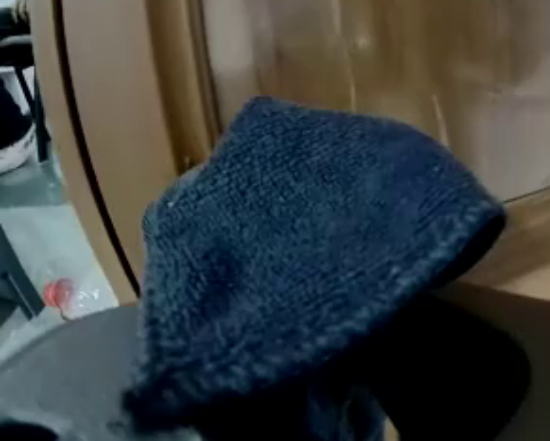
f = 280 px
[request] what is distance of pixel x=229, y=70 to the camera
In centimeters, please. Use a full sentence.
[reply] The distance from the camera to pixel x=229, y=70 is 9.0cm.
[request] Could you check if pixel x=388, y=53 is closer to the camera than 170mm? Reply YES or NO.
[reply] YES.
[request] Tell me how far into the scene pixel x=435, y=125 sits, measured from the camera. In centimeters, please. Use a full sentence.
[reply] From where the picture was taken, pixel x=435, y=125 is about 9.9cm away.
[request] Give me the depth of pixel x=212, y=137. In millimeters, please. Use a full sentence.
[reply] The distance between the lens and pixel x=212, y=137 is 100mm.
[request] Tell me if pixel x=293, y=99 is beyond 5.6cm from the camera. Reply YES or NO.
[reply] YES.
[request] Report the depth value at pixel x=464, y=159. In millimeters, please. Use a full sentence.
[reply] From where the picture was taken, pixel x=464, y=159 is about 107mm away.
